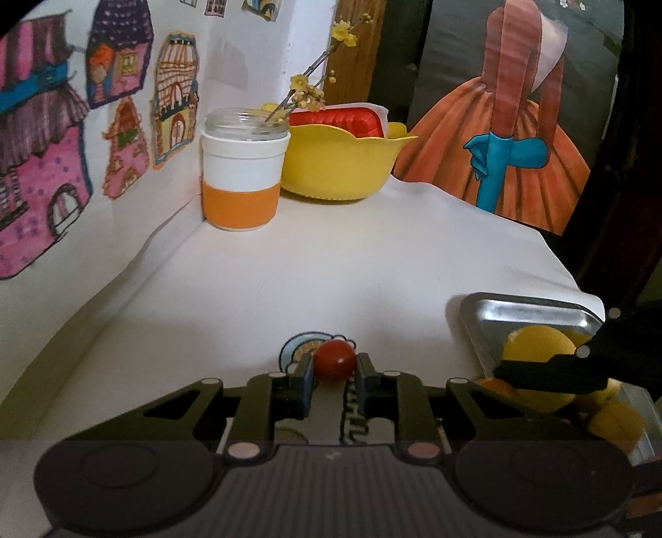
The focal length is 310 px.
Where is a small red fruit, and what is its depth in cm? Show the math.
Location: (334, 359)
Endpoints: (333, 339), (335, 381)
Size in the image = √((335 - 333)² + (381 - 339)²) = 42 px
True size ≈ 2.2 cm
Distance from the camera = focal length × true size / size in the image = 310 × 2.2 / 42 = 16.2 cm
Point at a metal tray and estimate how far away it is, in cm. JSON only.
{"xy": [490, 316], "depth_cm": 23.4}
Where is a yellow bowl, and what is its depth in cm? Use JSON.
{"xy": [327, 163], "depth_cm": 30.2}
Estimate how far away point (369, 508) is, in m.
0.04
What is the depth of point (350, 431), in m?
0.15
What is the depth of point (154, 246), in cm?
21.1
